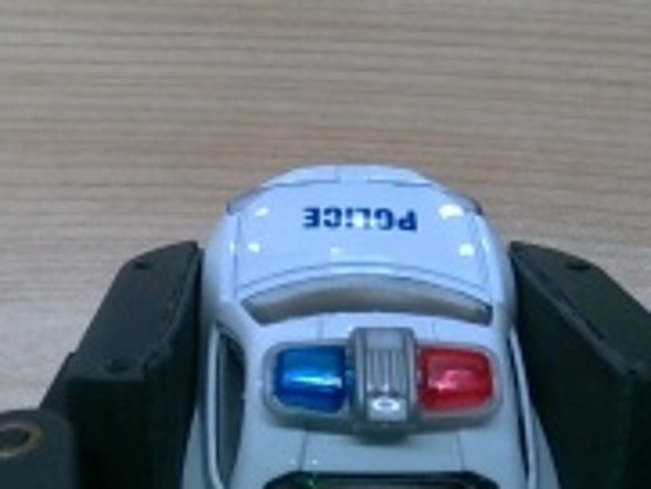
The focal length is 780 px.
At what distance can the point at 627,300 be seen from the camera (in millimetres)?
86

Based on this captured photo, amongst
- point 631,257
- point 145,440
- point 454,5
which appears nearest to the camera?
point 145,440

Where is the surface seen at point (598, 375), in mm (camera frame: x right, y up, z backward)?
(26, -13, -77)

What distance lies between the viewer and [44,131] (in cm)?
14.0

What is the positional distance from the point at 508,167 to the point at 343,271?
0.061m

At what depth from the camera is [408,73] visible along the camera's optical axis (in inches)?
5.62

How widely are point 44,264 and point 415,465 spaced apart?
0.079 metres

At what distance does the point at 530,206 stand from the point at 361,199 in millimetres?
52

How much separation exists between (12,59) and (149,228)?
48 millimetres

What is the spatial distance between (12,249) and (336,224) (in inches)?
2.76

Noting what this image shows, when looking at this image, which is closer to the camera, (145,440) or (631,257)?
(145,440)

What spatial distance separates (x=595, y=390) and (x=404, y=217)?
0.087 feet

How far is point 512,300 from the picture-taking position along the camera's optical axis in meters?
0.090

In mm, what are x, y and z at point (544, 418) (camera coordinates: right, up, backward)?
(24, -19, -87)

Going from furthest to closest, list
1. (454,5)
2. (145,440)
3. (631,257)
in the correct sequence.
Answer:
(454,5) → (631,257) → (145,440)

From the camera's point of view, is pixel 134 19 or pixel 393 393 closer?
pixel 393 393

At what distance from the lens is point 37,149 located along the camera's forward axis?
138 mm

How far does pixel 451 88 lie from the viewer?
14.1 centimetres

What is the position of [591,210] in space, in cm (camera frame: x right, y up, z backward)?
(4.3, 0.6, -13.0)

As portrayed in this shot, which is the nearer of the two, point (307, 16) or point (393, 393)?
point (393, 393)

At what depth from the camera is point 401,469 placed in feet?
0.245

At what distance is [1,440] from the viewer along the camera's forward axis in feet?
0.221

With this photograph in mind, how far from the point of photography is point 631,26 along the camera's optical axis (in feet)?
0.479
